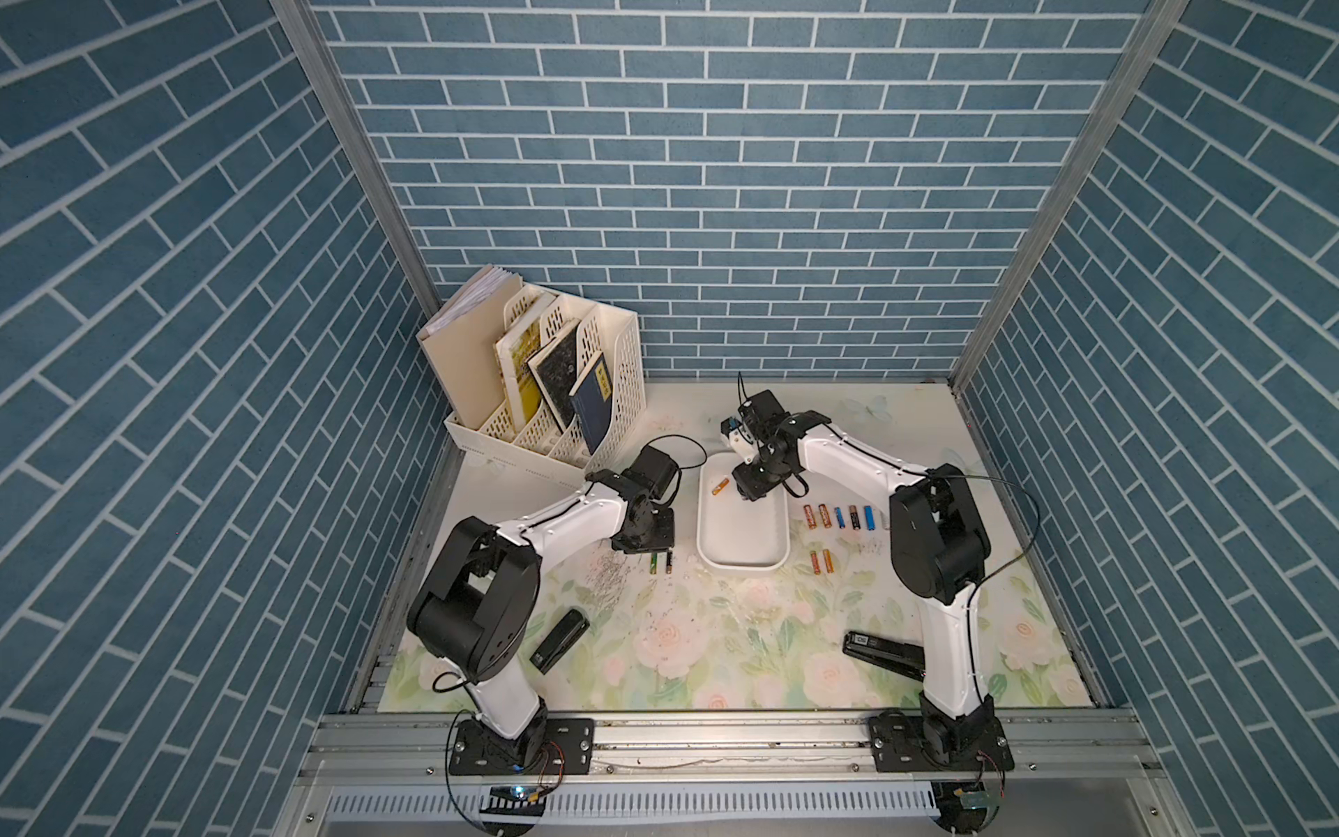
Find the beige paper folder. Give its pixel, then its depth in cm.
(457, 341), 90.4 cm
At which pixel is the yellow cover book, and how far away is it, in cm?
(512, 351), 91.6 cm
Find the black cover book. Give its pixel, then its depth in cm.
(552, 370), 99.3 cm
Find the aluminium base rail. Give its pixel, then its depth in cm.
(368, 750), 76.3 cm
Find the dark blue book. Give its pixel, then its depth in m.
(591, 402), 0.996 m
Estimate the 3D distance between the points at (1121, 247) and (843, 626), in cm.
74.8
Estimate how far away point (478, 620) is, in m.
0.47
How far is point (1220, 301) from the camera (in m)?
0.65
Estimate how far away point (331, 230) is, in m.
0.81
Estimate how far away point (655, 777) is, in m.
0.73
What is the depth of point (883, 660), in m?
0.82
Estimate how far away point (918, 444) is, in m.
1.12
